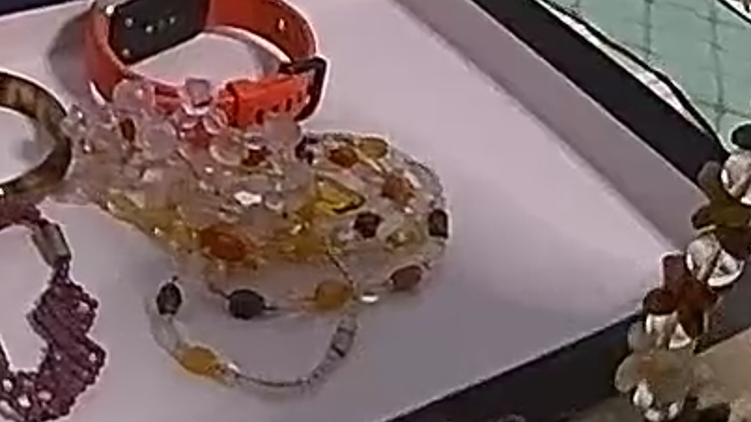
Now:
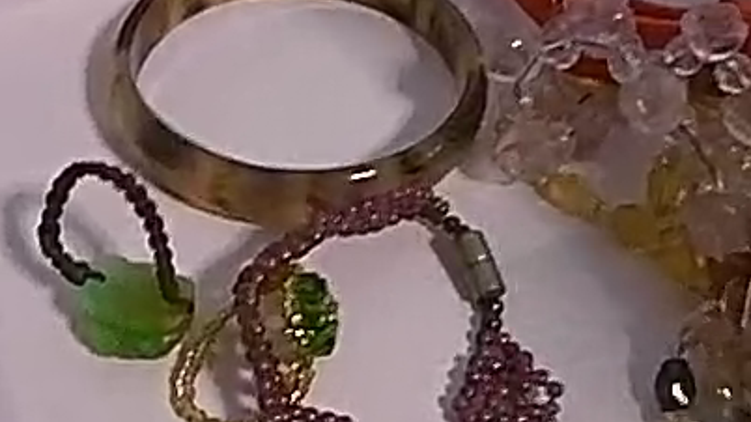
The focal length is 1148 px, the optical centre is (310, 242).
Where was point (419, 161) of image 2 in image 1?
[23, 186]
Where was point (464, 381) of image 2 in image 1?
[42, 304]
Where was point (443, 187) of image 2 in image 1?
[41, 205]
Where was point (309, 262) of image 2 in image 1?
out of view
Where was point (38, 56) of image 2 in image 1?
out of view
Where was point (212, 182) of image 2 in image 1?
out of view
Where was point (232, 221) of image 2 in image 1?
out of view
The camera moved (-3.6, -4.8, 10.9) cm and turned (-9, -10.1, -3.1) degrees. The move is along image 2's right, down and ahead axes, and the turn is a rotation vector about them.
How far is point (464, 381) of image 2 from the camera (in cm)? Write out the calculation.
Match in image 1: (42, 304)
Lens distortion: small
Corrected for the turn = (42, 304) rotated by (9, 10.1, 3.1) degrees = (251, 115)
Parallax in y = 115 - 381 = -266 px
Pixels from centre = 115 - 242 = -127 px
Depth = (focal length · move down - pixels from centre · move ahead) / parallax = (1148 · (-4.8) - (-127) · 10.9) / (-266) = (-5510.4 - (-1384.3)) / (-266) = -4126.1 / (-266) = 15.5 cm
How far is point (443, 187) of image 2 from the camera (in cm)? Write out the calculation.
Match in image 1: (41, 205)
Lens distortion: small
Corrected for the turn = (41, 205) rotated by (9, 10.1, 3.1) degrees = (253, 16)
Parallax in x = 253 - 443 = -190 px
Pixels from centre = 253 - 310 = -57 px
Depth = (focal length · move right - pixels from centre · move ahead) / parallax = (1148 · (-3.6) - (-57) · 10.9) / (-190) = (-4132.8 - (-621.3)) / (-190) = -3511.5 / (-190) = 18.5 cm
